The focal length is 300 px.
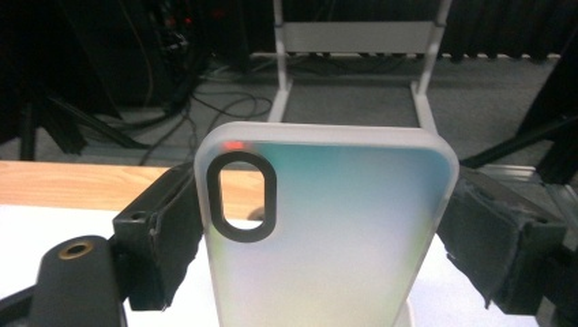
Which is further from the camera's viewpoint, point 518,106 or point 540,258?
point 518,106

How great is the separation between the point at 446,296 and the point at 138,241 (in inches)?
11.52

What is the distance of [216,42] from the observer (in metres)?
1.821

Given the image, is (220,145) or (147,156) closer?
(220,145)

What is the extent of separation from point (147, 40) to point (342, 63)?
3.968ft

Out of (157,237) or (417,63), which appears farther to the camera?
(417,63)

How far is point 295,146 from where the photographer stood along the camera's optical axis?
70mm

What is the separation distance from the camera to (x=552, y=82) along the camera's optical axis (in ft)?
3.220

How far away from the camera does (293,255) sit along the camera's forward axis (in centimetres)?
8.8

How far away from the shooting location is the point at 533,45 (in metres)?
1.843

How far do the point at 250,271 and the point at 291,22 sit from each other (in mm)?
1559

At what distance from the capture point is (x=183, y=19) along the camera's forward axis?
1.751 meters

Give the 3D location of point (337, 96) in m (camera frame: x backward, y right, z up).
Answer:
(-1.714, 0.283, 0.386)

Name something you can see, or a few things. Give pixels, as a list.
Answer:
- clear case [327,225]

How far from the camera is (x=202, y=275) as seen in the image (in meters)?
0.297

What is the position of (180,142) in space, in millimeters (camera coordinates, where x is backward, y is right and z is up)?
(-1489, -542, 103)

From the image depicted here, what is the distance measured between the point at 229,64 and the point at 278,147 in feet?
6.948

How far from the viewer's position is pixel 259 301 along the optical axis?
9.8cm
